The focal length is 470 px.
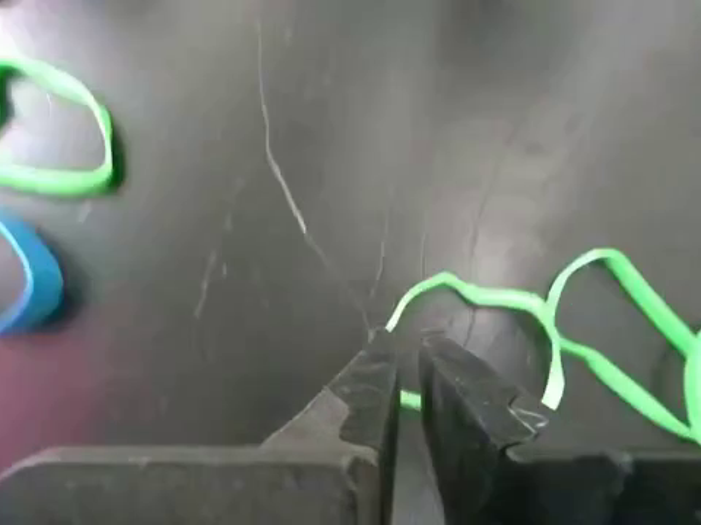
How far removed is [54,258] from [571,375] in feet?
0.607

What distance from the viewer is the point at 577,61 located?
170mm

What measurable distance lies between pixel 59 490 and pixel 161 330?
0.138 metres

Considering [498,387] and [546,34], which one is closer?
[498,387]

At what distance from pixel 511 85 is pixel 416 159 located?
0.148 feet

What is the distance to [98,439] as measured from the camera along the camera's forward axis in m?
0.162

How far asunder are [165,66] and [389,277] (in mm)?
117

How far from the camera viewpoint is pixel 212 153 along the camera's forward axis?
6.89 inches

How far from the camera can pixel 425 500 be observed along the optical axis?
0.152m

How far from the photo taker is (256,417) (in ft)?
0.523

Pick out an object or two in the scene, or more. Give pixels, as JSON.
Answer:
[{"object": "green rubber band", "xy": [581, 328]}]

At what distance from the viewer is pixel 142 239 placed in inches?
6.77

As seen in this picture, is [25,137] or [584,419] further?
[25,137]

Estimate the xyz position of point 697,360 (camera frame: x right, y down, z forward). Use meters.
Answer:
(0.110, 0.031, 0.145)

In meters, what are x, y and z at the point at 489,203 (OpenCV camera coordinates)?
(0.049, -0.021, 0.165)

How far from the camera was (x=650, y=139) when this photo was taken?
0.164m

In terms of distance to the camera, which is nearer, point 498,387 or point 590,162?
point 498,387

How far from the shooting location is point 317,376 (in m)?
0.160
